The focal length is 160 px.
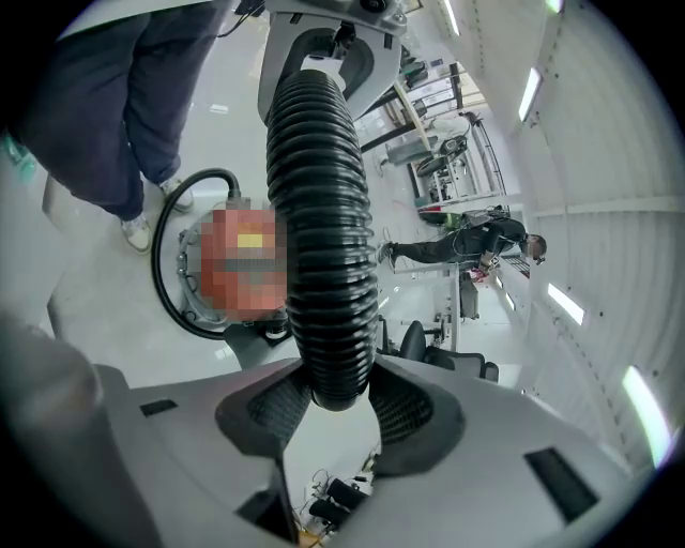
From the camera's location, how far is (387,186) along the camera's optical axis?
2185mm

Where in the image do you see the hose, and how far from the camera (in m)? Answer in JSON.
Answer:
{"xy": [321, 247], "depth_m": 0.068}

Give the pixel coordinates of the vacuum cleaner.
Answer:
(237, 267)

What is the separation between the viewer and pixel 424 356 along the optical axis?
129.2 centimetres

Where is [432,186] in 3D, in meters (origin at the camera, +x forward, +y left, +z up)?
(3.622, -2.418, 2.401)

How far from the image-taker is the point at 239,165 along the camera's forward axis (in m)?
0.662

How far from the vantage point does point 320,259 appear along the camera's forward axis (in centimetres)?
6.8

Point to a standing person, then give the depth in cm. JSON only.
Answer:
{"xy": [471, 241], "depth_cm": 110.3}

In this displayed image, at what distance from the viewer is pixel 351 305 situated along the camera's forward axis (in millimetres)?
76

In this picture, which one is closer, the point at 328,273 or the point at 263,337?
the point at 328,273

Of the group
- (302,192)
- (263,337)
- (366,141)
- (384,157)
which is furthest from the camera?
(384,157)

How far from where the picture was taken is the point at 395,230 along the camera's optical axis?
2196 mm

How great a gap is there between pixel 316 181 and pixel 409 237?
294.9 centimetres

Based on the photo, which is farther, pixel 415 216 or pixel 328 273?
pixel 415 216

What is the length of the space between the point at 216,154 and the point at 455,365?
85.06 inches

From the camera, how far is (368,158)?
5.929 ft

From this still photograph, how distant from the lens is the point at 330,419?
0.988 metres

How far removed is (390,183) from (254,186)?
2.206m

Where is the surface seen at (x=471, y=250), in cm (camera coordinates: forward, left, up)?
(112.3, -107.8, 21.9)

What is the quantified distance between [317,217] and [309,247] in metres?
0.013
